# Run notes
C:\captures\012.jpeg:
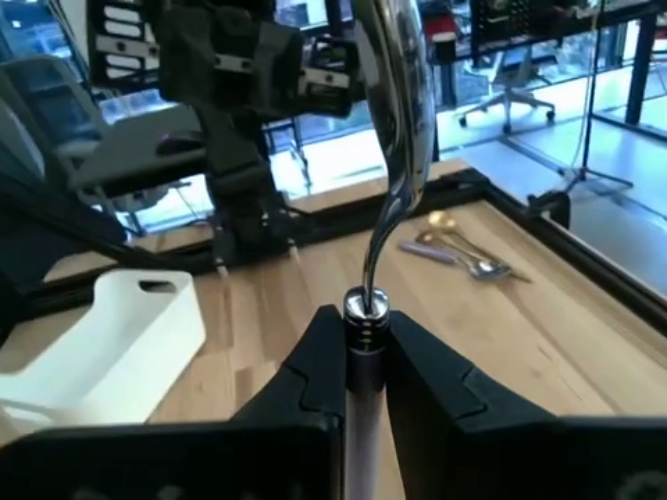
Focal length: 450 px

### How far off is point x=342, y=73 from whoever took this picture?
338 mm from the camera.

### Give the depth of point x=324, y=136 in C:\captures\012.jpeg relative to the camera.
Roughly 3531 mm from the viewpoint.

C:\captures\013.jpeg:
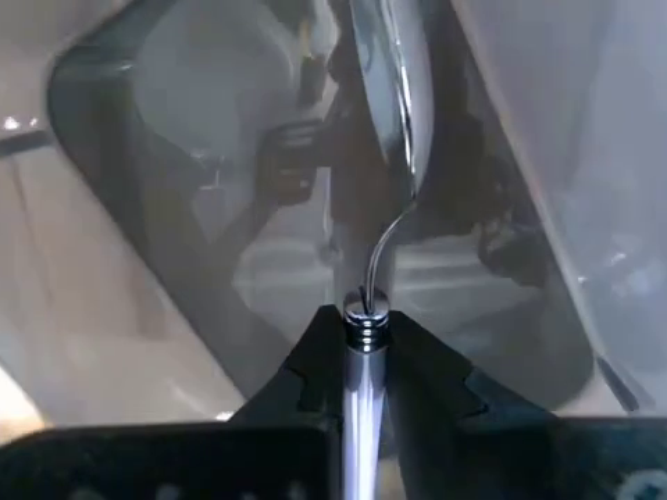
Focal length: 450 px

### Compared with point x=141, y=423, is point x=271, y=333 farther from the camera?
no

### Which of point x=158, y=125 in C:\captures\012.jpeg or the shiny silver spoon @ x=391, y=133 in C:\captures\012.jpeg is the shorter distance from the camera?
It looks like the shiny silver spoon @ x=391, y=133 in C:\captures\012.jpeg is nearer.

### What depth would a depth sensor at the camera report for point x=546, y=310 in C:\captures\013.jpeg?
Point x=546, y=310 in C:\captures\013.jpeg sits about 146 mm away.

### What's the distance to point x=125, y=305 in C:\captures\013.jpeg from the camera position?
I'd estimate 168 mm.

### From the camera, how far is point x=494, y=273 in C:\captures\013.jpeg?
The camera is 143 mm from point x=494, y=273 in C:\captures\013.jpeg.

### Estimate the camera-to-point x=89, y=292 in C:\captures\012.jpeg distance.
652 mm, roughly.

